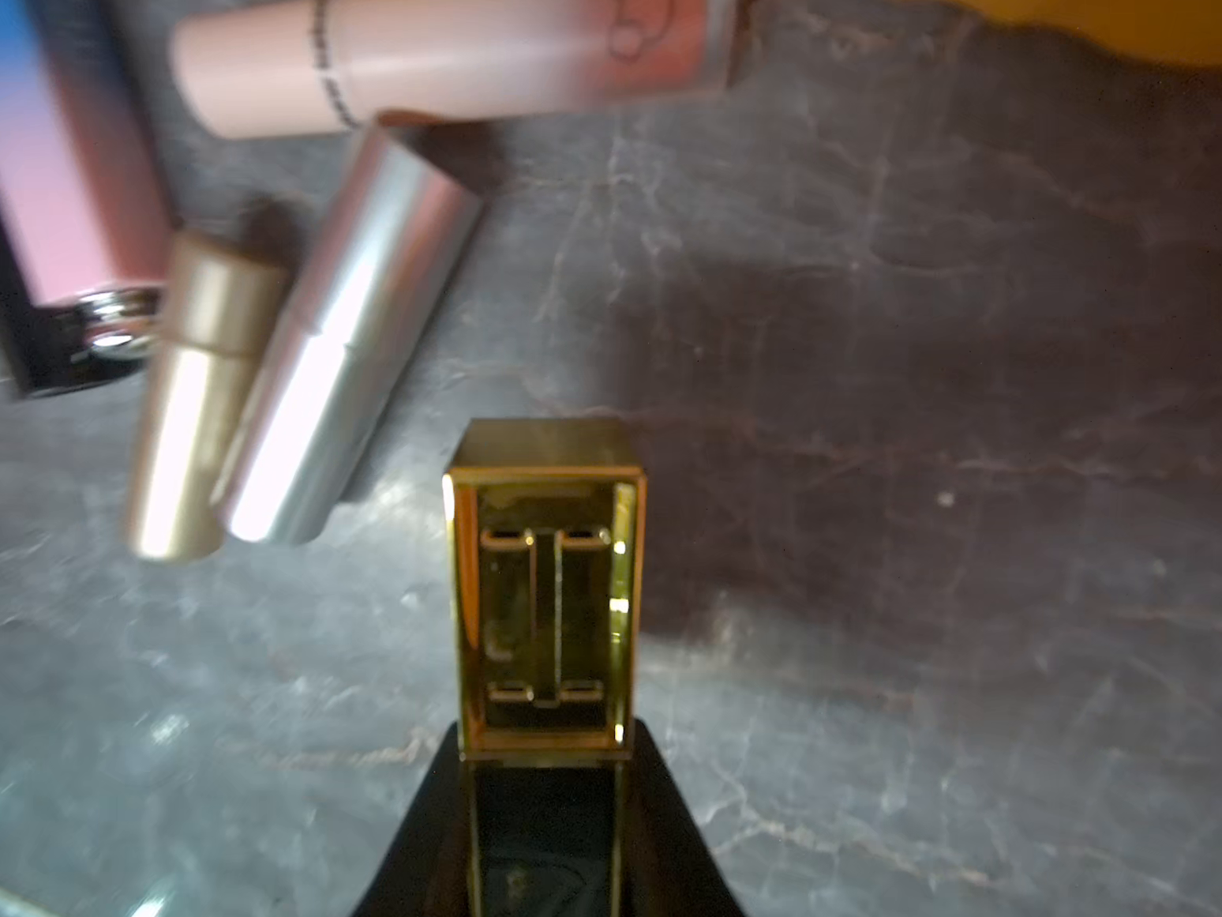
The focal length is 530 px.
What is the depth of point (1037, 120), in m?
0.086
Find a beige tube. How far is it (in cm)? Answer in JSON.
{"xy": [335, 61], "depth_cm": 8.6}
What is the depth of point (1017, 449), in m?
0.097
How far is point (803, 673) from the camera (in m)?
0.115
